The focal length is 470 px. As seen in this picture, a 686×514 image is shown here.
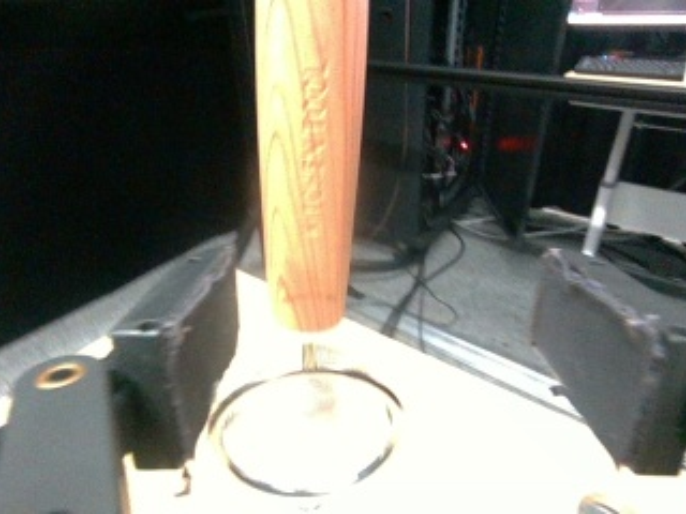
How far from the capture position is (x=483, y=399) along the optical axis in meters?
0.482

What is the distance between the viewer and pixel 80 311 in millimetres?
1285

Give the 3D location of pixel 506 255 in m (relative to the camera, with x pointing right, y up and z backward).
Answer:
(0.627, 0.004, -1.783)

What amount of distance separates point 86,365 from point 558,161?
2.117 meters

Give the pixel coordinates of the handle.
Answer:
[309, 161]

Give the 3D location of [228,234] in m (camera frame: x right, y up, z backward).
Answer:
(-0.390, 0.077, -1.588)

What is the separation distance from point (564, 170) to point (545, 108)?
0.517m

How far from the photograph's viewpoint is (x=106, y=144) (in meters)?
1.172

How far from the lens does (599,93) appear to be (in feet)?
2.855

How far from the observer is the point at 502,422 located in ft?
1.502

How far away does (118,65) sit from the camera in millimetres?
1127

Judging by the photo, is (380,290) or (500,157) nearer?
(380,290)

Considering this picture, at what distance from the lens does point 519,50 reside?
5.137 ft

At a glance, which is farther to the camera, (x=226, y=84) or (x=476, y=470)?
(x=226, y=84)

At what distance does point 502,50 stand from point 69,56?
140.4cm

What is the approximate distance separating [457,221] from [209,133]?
1.115 metres

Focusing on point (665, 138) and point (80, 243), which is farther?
point (665, 138)

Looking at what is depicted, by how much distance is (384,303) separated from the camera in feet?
5.105
